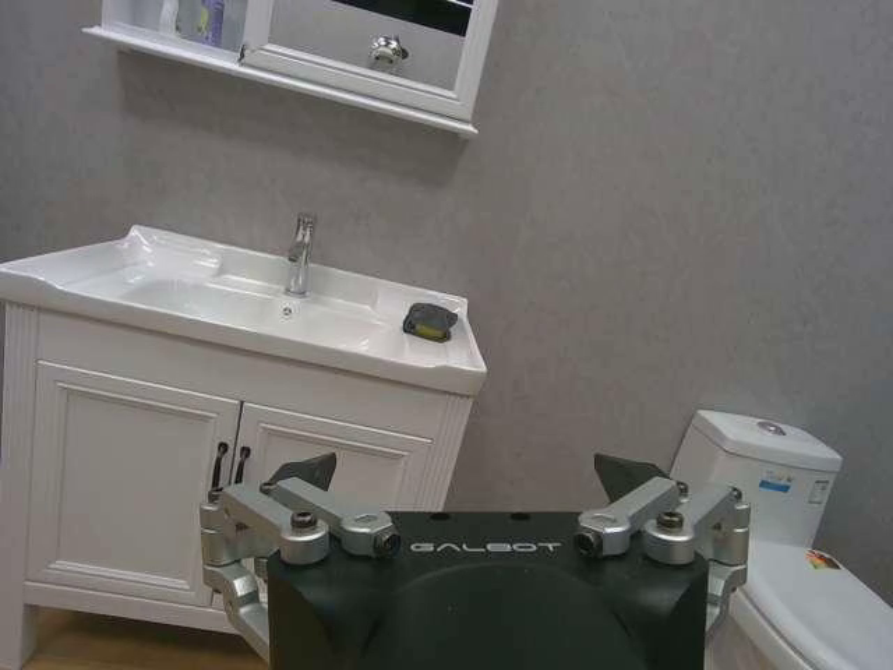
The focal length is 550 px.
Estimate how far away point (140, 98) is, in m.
1.170
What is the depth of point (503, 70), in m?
1.161
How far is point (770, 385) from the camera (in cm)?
137.0
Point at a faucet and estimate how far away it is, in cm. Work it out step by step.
Pixel: (299, 251)
Opposite edges: (295, 294), (304, 213)
Apparent size = √((304 − 295)² + (294 − 213)²) = 81 px
Physical size ≈ 18.3 cm
Depth = focal length × physical size ÷ apparent size = 550 × 18.3 ÷ 81 = 124.3 cm
